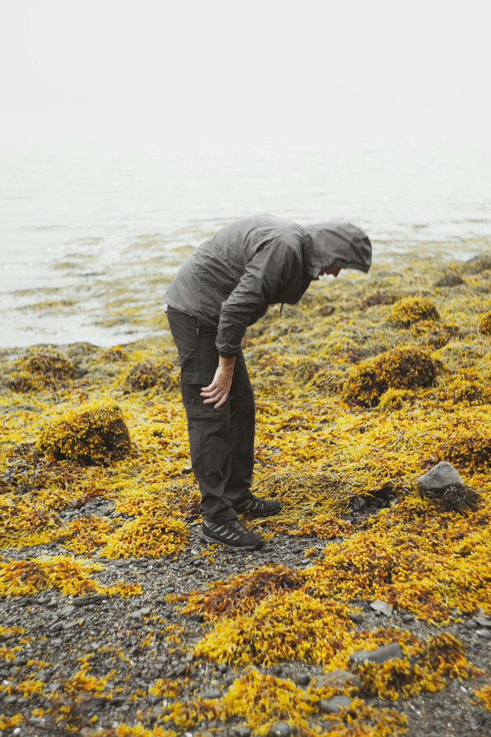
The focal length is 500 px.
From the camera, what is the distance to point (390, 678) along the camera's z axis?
8.20ft

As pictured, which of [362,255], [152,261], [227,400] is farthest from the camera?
[152,261]

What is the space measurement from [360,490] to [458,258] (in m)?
14.1

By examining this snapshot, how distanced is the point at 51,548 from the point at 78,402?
3164 millimetres

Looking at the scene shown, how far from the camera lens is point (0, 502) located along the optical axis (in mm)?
4234

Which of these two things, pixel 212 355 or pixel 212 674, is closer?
pixel 212 674

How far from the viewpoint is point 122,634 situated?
2918 millimetres

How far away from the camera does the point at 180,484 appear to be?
4.61m

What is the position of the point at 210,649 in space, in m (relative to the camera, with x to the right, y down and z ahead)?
(-0.20, 1.56, 2.79)

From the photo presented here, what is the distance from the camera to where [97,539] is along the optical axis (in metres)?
3.82

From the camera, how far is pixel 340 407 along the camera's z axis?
5.97m

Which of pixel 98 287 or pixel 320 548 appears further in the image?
pixel 98 287

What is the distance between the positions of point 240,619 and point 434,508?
5.87 ft

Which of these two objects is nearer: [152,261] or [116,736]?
[116,736]

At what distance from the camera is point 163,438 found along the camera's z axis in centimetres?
554

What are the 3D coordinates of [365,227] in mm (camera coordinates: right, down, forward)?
(5488, -6457, 22984)

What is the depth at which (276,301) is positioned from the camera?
3.22 metres

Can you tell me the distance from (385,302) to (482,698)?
7862 millimetres

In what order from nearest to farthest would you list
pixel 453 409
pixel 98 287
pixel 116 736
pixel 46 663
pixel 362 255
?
pixel 116 736 → pixel 46 663 → pixel 362 255 → pixel 453 409 → pixel 98 287

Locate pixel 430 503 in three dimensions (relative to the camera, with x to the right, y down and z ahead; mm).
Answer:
(1447, 1055, 3920)

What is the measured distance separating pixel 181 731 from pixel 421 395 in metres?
4.36

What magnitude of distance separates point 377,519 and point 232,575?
123cm

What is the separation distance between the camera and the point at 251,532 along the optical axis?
3830 mm
